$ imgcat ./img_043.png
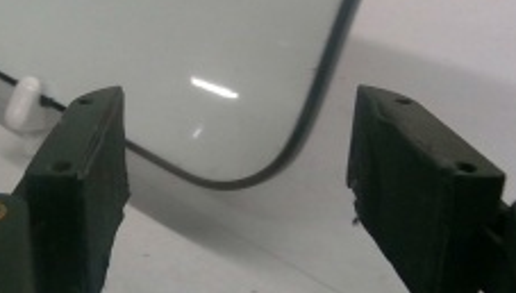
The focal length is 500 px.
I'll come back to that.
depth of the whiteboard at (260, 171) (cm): 16.4
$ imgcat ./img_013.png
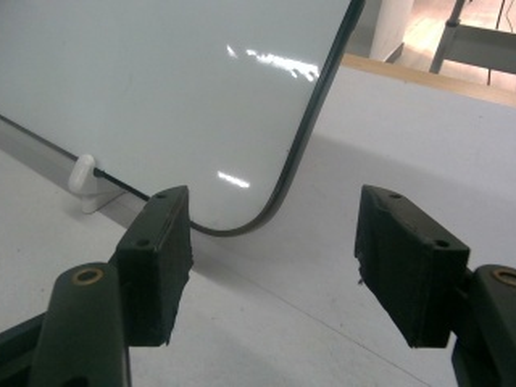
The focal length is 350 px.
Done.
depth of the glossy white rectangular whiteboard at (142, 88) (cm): 18.8
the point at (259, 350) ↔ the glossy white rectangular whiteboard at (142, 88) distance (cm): 14.6
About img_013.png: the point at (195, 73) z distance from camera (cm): 17.6
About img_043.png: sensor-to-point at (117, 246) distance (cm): 18.3
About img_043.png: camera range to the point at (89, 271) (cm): 7.4
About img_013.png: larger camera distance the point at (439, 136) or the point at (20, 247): point at (439, 136)
